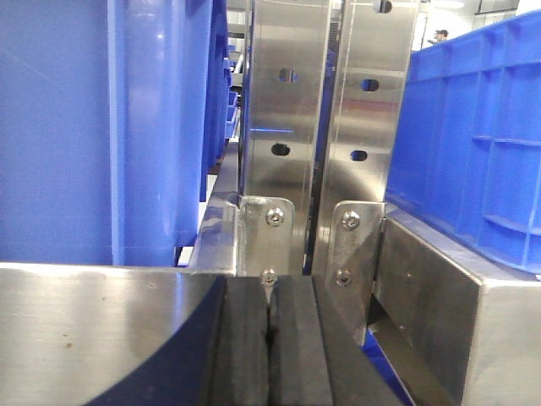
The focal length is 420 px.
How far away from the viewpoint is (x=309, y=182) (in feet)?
0.980

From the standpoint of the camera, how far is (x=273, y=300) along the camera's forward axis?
0.099m

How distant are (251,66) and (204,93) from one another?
0.120 feet

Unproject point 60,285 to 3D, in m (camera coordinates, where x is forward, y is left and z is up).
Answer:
(0.186, 0.088, -0.045)

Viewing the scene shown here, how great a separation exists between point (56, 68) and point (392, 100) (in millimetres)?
223

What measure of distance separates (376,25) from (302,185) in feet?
0.387

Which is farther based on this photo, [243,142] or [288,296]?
[243,142]

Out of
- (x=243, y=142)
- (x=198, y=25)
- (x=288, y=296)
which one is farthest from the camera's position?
(x=243, y=142)

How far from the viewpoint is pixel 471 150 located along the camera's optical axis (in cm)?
32.4

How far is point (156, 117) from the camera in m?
0.208

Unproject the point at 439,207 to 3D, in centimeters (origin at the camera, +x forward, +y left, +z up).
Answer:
(36.0, -15.4, -2.0)

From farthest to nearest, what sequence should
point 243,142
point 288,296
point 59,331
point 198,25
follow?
point 243,142
point 198,25
point 59,331
point 288,296

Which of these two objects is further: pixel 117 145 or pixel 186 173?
pixel 186 173

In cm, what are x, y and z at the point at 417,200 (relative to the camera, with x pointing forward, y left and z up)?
(41.3, -15.5, -1.5)

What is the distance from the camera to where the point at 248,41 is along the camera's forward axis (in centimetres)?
27.9

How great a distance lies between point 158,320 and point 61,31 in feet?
0.446

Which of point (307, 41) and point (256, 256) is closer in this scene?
point (307, 41)

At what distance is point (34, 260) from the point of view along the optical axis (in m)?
0.209

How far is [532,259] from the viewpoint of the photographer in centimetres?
24.1

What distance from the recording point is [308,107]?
276mm

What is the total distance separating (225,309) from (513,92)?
269mm

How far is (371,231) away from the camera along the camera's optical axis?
32.6 cm

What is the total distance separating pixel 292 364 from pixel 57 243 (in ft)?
0.564
